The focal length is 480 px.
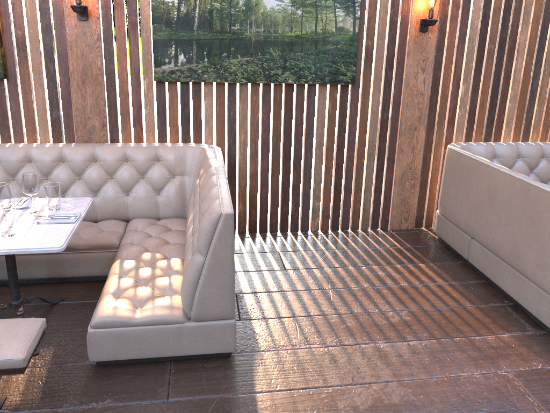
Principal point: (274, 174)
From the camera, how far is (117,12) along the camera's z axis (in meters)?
3.64

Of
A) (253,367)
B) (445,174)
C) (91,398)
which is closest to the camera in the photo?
(91,398)

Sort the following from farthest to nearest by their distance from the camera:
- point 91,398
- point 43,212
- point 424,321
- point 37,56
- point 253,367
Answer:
1. point 37,56
2. point 424,321
3. point 43,212
4. point 253,367
5. point 91,398

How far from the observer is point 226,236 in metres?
2.39

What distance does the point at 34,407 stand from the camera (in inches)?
87.7

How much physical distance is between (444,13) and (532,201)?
72.3 inches

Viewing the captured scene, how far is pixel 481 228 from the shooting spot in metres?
3.57

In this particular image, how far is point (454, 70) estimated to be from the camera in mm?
4172

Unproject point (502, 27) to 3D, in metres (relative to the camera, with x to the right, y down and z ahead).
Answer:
(1.98, -1.27, 4.13)

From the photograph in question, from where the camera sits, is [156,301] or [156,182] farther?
[156,182]

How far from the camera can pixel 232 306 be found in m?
2.51

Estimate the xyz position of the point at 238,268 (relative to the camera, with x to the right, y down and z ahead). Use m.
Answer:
(-0.28, 0.72, 3.65)

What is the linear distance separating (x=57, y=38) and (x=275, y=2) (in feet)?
5.56

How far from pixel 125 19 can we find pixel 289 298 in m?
2.44

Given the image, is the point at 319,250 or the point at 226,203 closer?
the point at 226,203

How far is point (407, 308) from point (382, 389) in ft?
2.76

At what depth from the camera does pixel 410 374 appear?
253cm

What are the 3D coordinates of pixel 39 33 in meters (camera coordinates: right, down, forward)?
(-1.79, -1.07, 3.61)

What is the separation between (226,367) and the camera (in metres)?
2.54

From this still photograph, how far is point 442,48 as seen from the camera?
4.10 meters

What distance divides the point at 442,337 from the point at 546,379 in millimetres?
555

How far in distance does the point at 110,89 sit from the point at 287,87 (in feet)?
4.67

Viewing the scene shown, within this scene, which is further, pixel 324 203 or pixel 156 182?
pixel 324 203
